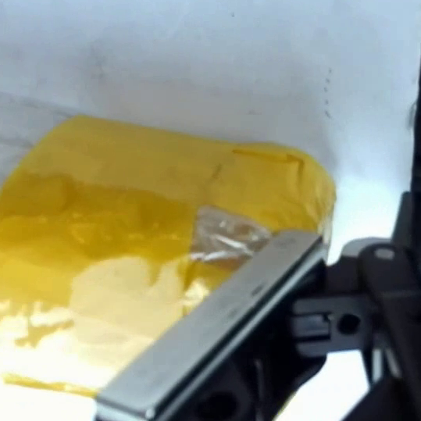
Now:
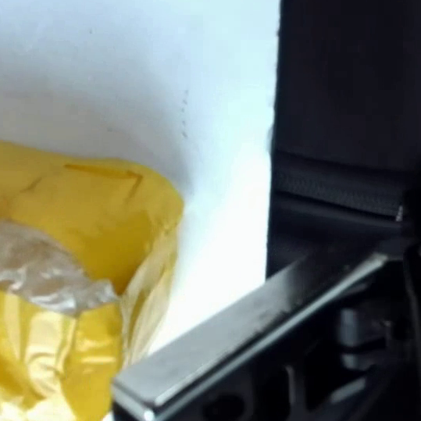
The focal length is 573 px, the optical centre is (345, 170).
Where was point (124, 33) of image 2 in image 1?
[269, 15]
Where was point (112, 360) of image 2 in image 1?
hidden
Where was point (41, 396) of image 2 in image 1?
hidden
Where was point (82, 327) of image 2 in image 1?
hidden
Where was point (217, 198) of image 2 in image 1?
[357, 174]
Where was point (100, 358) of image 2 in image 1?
hidden
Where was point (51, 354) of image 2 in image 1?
hidden
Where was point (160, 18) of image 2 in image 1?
out of view
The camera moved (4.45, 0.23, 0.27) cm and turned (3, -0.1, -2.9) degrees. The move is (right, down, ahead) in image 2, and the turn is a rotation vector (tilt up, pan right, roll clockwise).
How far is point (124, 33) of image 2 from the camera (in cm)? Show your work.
Same point in image 1: (269, 15)
Lens distortion: small
Corrected for the turn = (269, 15) rotated by (-3, 0.1, 2.9) degrees = (278, 43)
Disparity in x = 278 - 124 = 154 px
Pixels from centre = 278 - 345 = -67 px
Depth = (focal length * move right - pixels from centre * move ahead) / disparity = (573 * 4.45 - (-67) * 0.27) / 154 = (2549.85 - (-18.09)) / 154 = 2567.94 / 154 = 16.7 cm
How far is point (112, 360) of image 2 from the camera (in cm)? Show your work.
Same point in image 1: hidden, so can't triangulate
Estimated depth: about 13.9 cm
